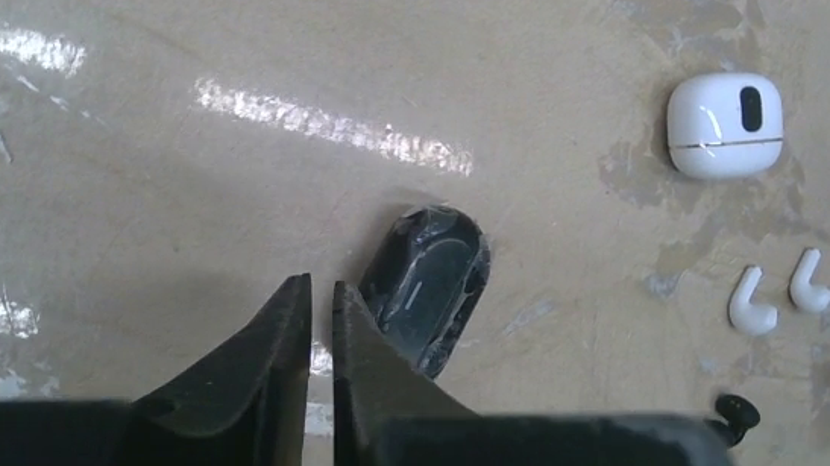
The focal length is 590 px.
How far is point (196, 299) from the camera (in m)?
0.191
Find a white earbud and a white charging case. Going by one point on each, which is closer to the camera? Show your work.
White earbud: at (754, 319), depth ~ 26.2 cm
White charging case: at (724, 114), depth ~ 23.6 cm
Comparison: 23.6 < 26.2
Closer to the camera: white charging case
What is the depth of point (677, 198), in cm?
26.0
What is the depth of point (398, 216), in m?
0.214
